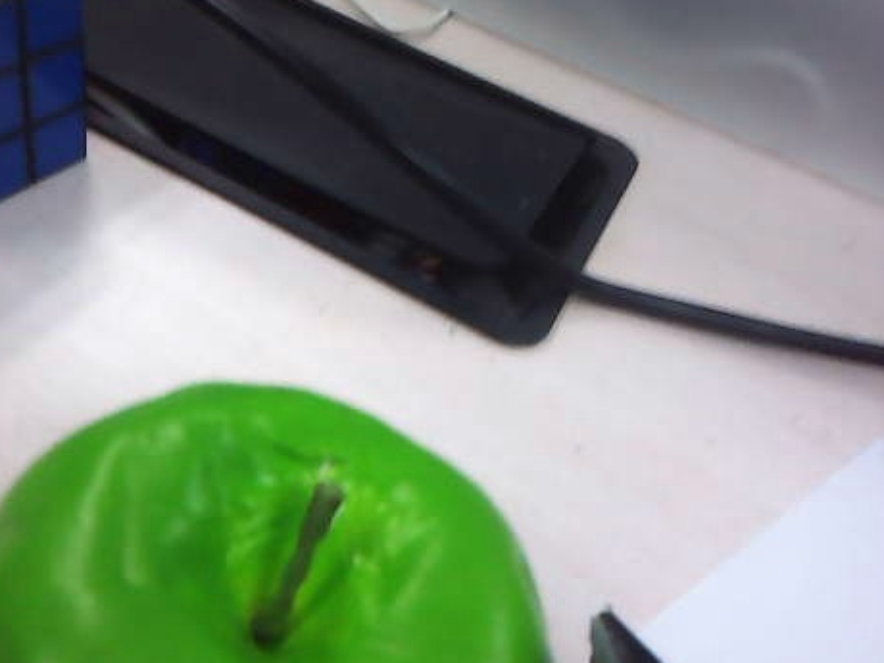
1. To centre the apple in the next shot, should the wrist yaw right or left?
left
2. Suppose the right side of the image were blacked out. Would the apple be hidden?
no
